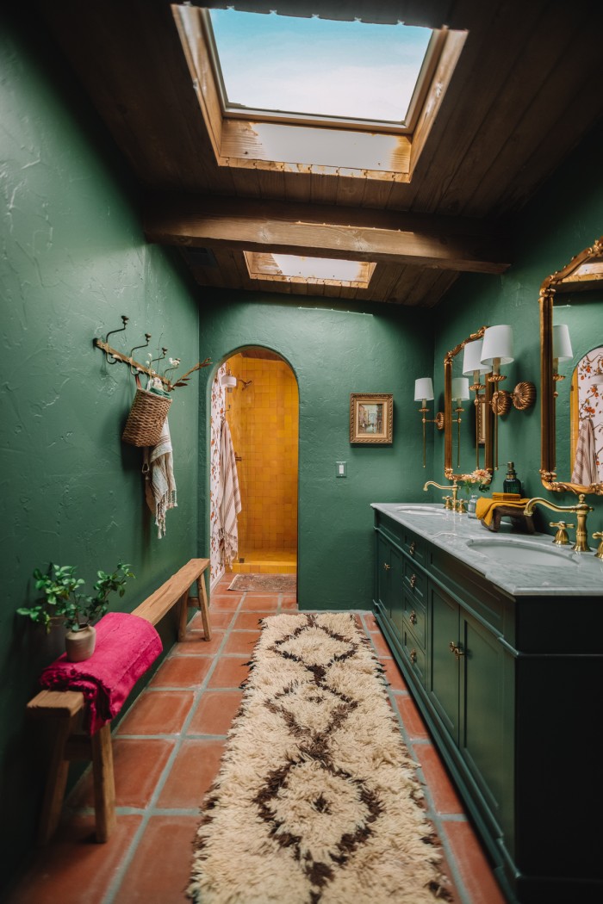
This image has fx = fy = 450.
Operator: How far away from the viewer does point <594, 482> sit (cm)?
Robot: About 186.0cm.
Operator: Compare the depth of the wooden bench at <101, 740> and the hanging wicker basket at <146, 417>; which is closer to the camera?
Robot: The wooden bench.
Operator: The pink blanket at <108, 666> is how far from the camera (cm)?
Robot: About 158.2cm.
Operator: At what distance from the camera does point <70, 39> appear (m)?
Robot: About 1.629m.
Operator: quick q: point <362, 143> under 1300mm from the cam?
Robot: Nope.
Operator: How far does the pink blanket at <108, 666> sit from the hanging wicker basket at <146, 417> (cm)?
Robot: About 105.5cm.
